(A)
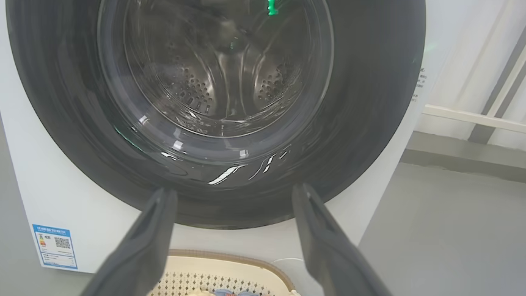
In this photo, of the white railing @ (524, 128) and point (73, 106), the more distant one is the white railing @ (524, 128).
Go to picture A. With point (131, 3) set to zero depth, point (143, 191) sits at 6.0 centimeters.
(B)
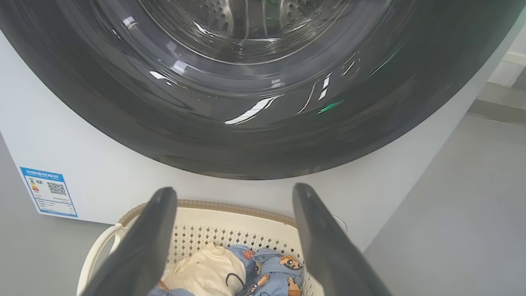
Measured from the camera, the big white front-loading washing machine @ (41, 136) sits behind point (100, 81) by 7.4 centimeters.
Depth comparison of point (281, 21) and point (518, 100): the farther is point (518, 100).
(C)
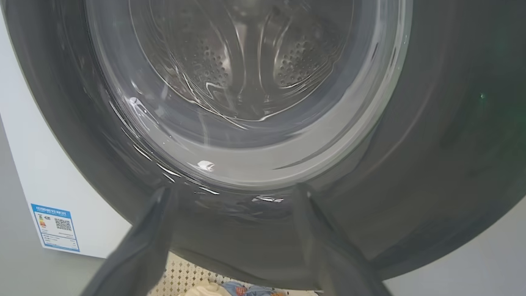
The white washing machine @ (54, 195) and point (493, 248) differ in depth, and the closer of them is the white washing machine @ (54, 195).
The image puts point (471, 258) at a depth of 78.8 centimeters.
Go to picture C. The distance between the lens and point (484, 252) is 81.7 centimeters.
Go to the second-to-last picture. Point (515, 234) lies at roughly 74.2 centimeters from the camera.
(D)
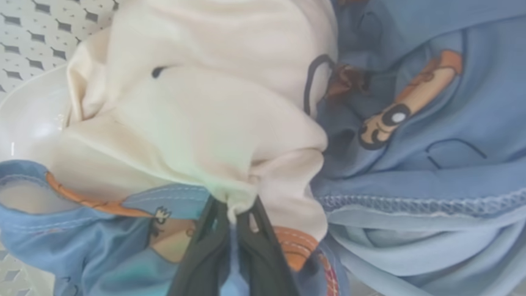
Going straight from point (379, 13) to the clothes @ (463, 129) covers 4.7 centimeters.
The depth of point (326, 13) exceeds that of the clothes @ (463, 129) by 2.2 centimeters.
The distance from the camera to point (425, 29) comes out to 9.7 centimeters.
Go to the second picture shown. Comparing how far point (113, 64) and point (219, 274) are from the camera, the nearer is point (113, 64).
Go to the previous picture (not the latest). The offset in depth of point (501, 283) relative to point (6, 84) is 38.1 centimeters.
